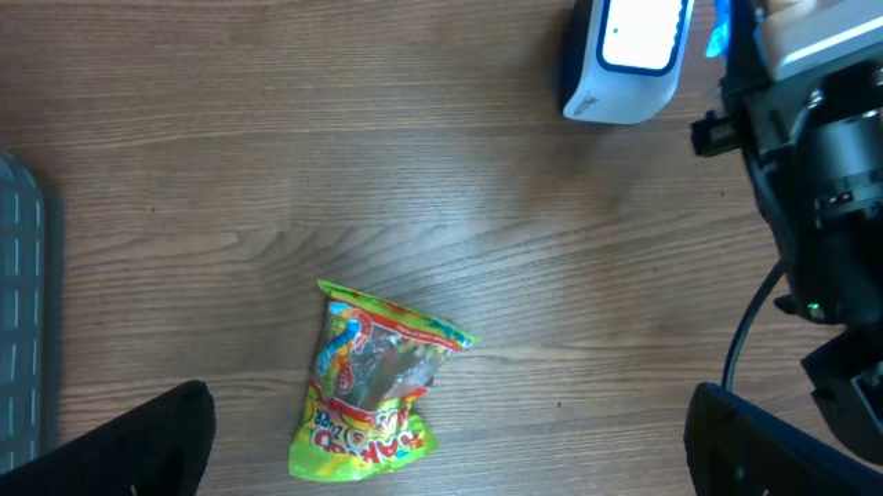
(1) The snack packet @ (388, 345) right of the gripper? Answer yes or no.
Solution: no
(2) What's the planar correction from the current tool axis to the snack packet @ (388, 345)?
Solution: 4.5 centimetres left and 16.0 centimetres down
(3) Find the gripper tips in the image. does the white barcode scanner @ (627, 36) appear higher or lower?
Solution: higher
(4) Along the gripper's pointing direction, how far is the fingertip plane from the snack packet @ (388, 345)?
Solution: 22.5 centimetres
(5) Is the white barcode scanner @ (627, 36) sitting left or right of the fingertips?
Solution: right
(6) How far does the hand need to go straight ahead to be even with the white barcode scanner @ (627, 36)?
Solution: 34.7 centimetres
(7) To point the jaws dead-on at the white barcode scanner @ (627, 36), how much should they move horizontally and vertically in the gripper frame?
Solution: 15.5 centimetres right and 6.9 centimetres up
